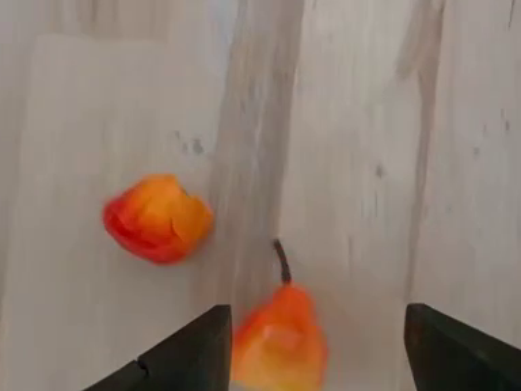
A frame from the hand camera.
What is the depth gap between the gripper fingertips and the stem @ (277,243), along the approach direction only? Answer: 43 mm
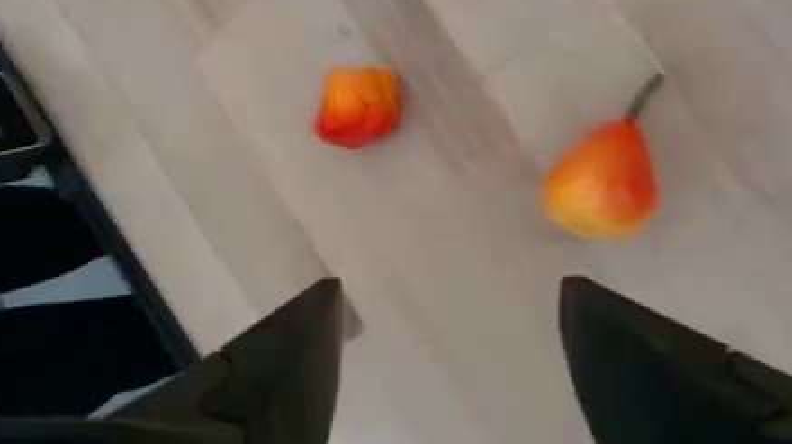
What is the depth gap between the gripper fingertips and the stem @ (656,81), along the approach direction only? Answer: 81 mm
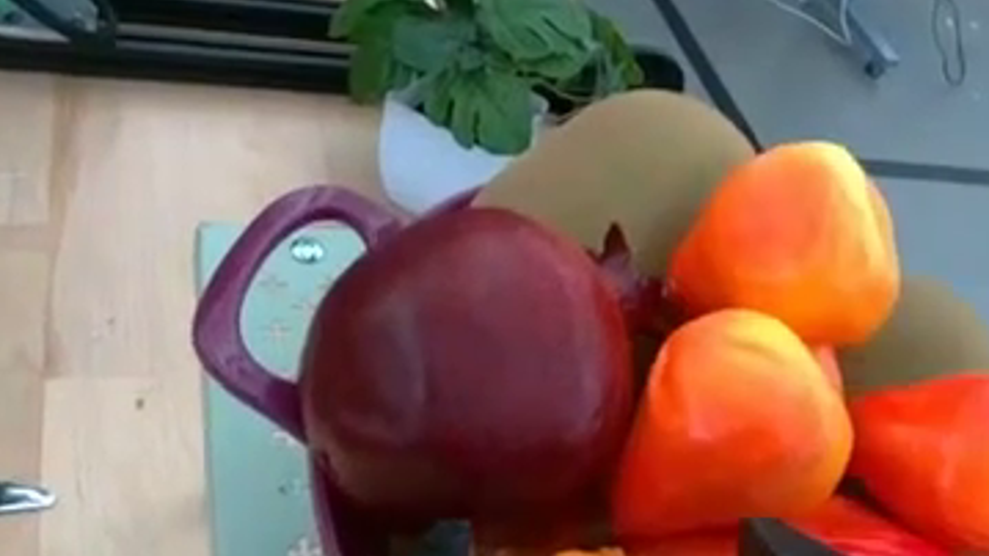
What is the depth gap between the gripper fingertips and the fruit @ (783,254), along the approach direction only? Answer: 29 mm
